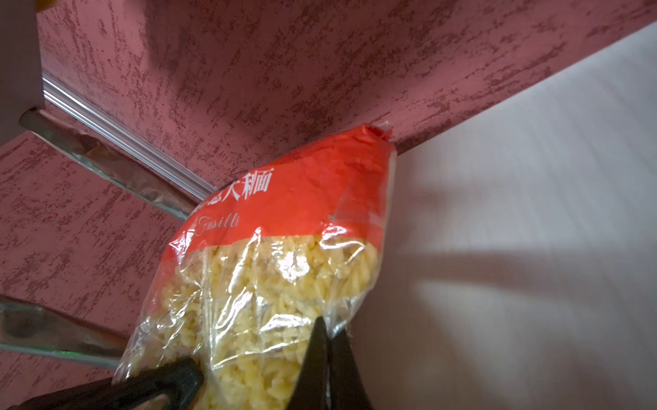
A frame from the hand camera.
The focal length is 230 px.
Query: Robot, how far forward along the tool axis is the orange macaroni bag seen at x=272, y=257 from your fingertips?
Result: About 1.7 cm
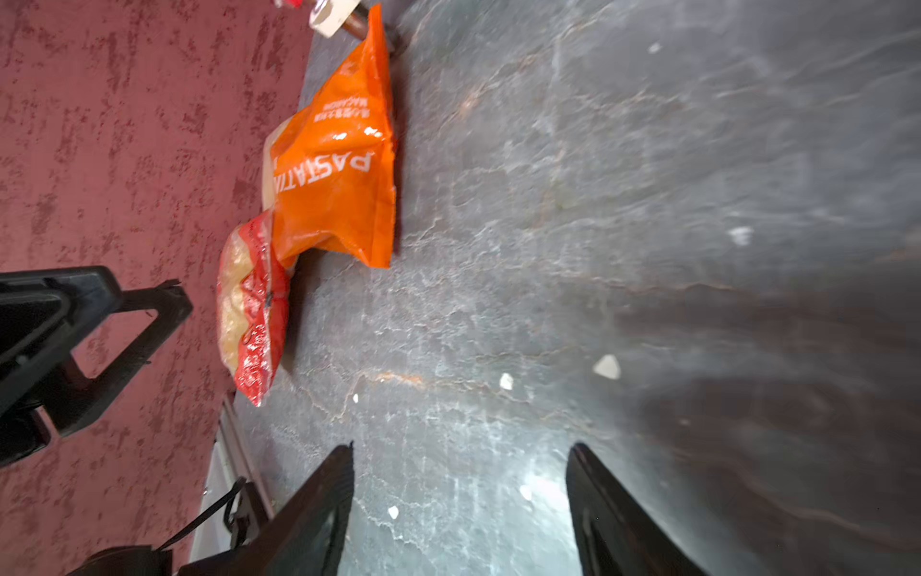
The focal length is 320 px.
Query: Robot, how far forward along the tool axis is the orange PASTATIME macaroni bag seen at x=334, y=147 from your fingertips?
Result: About 20.2 cm
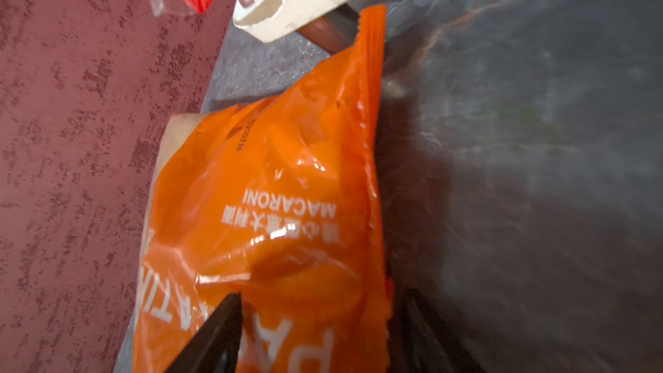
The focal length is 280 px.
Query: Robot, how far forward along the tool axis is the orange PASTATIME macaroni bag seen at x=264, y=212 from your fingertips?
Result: About 2.3 cm
